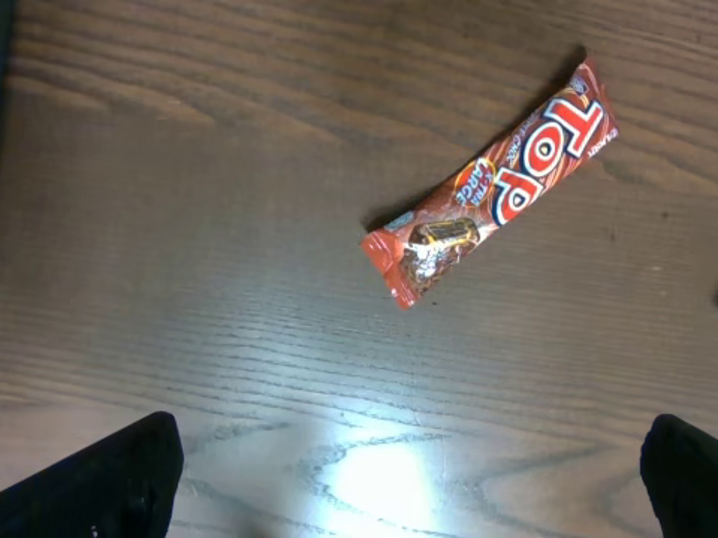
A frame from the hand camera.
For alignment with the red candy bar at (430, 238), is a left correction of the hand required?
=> no
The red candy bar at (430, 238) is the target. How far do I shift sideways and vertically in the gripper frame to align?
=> 1.2 centimetres to the right; 3.5 centimetres down
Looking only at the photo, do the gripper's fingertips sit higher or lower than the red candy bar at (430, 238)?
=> lower
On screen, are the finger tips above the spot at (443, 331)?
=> no
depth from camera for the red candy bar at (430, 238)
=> 28.1 centimetres
